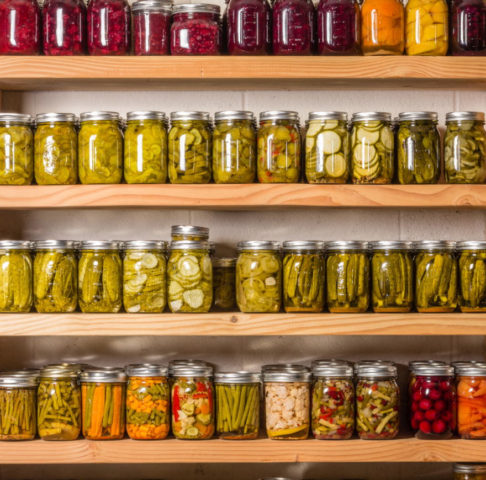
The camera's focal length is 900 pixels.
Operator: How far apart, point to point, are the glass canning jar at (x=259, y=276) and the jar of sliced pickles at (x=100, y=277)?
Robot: 0.28 m
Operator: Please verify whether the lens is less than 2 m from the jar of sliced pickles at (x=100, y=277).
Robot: yes
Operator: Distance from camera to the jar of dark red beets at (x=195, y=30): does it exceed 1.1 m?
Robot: yes
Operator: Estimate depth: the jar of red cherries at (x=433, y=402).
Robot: 1.57 m
